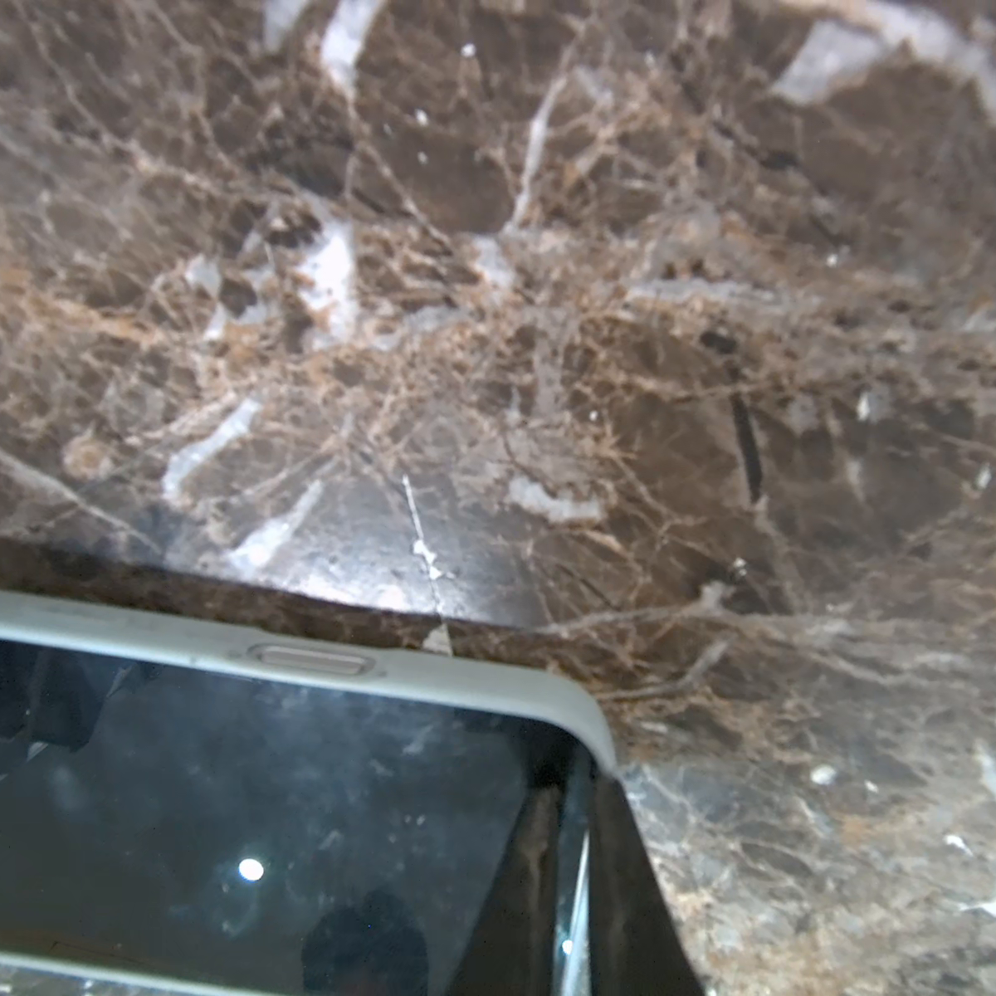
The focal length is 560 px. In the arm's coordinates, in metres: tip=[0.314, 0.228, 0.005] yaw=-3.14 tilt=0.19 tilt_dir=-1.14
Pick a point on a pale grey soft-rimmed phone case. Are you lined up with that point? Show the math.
Pale grey soft-rimmed phone case: at (510, 686)
Going straight down, the gripper lands at: (569, 788)
Gap right in the picture ≈ -0.010 m
Gap up in the picture ≈ 0.019 m
Picture right, in the arm's axes = (cos(yaw), sin(yaw)) = (cos(-3.14), sin(-3.14)) = (-1.000, -0.002)
Picture up, in the arm's axes = (-sin(yaw), cos(yaw)) = (0.002, -1.000)
Move = gap right × picture right + gap up × picture up = -0.010 × (-1.000, -0.002) + 0.019 × (0.002, -1.000) = (0.010, -0.019) m
Target = tip + move = (0.314, 0.228) + (0.010, -0.019) = (0.324, 0.209) m
Distance to move = √(0.010² + (-0.019)²) = 0.021 m
Lined up (within 0.02 m)? 0.021 ≥ 0.02, so no
